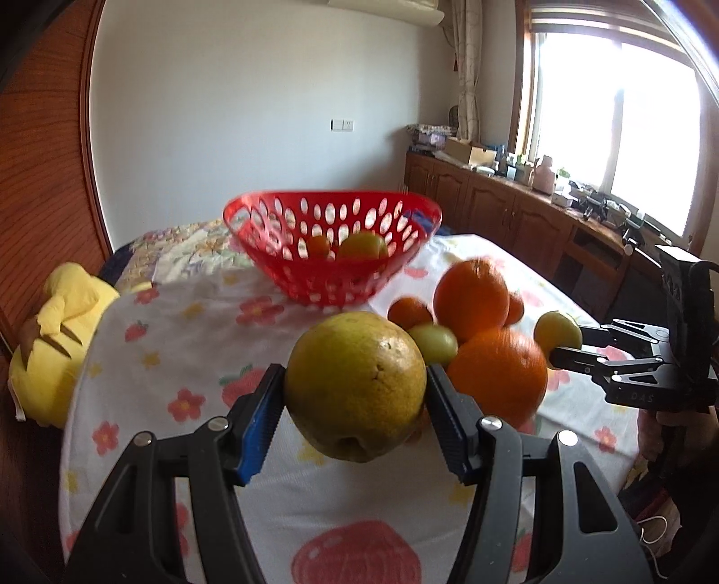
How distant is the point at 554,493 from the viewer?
4.4 centimetres

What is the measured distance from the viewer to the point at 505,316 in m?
0.241

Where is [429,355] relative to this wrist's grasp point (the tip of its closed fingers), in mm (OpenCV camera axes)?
(55, 9, 74)

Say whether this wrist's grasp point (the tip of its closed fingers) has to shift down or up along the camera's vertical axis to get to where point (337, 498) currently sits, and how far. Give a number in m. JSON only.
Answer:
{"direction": "down", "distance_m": 0.096}

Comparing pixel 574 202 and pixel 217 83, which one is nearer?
pixel 574 202

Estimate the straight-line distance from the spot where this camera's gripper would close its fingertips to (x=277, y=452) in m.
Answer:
0.102

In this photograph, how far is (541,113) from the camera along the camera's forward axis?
130.2cm

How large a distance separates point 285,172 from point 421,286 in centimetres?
185.0

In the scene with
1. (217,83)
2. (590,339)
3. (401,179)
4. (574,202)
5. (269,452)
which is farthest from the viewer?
(401,179)

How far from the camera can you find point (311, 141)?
1.773 metres

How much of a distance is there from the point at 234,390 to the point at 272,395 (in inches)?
5.64

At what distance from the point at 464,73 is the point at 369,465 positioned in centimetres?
235.5

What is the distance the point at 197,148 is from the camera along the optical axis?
1464 millimetres

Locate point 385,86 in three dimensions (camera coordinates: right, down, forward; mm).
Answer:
(214, -1634, 1672)

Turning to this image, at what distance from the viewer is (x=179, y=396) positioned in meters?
0.193

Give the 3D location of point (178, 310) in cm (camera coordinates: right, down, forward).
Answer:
(-21.5, 1.5, 28.3)

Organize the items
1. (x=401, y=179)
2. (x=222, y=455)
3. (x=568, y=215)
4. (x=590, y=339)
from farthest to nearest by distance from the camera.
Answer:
(x=401, y=179), (x=568, y=215), (x=590, y=339), (x=222, y=455)

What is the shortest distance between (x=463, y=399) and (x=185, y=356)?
0.826 ft

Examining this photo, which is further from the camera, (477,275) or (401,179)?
(401,179)

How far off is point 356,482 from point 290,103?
207.8cm

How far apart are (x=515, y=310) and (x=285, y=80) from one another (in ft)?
6.582

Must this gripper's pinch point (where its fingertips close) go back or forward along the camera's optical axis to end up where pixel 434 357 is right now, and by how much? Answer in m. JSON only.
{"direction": "forward", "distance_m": 0.073}

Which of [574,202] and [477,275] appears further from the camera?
[574,202]

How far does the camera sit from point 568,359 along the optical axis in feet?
0.565

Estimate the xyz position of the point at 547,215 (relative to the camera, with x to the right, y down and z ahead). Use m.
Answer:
(0.950, -0.412, 1.106)

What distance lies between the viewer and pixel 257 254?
227 millimetres

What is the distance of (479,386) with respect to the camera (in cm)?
15.5
